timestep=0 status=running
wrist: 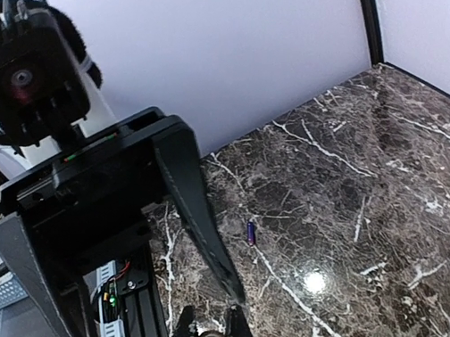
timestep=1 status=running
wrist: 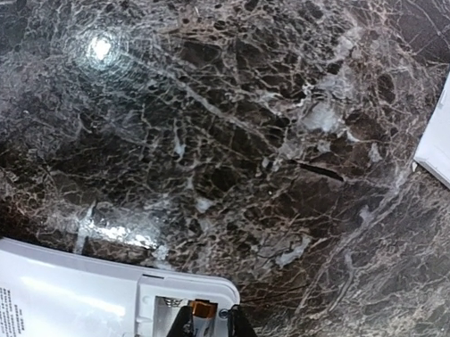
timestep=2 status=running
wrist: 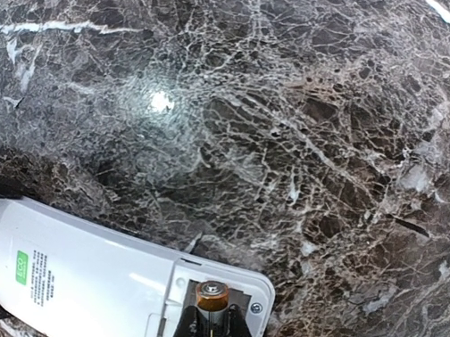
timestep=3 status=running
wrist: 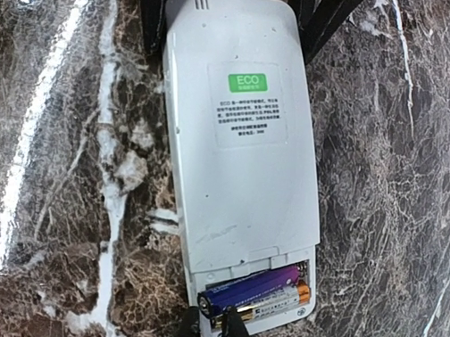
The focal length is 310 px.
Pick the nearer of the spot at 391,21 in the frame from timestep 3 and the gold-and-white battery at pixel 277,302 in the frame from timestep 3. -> the gold-and-white battery at pixel 277,302 in the frame from timestep 3
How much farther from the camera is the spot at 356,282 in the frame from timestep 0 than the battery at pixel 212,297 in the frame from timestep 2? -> 29.4cm
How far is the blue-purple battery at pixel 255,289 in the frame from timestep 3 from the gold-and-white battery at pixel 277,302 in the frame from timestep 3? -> 1.4cm
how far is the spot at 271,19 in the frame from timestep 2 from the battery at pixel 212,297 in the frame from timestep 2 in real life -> 11.2cm
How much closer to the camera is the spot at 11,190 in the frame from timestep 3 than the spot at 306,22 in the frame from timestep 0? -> 55.2cm
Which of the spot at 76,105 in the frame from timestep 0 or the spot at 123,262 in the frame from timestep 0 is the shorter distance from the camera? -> the spot at 76,105 in the frame from timestep 0
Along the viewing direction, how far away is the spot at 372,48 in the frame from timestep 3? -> 15.1cm
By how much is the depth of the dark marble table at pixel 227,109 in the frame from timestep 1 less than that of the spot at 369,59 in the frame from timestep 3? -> 4.7cm
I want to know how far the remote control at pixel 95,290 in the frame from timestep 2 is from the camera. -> 10.0cm
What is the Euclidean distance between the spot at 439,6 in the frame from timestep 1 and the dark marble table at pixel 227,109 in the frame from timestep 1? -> 10.4cm
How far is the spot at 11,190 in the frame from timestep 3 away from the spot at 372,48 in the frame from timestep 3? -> 18.9cm
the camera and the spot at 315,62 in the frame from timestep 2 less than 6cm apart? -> no
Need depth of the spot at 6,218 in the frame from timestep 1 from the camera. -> 10.8cm
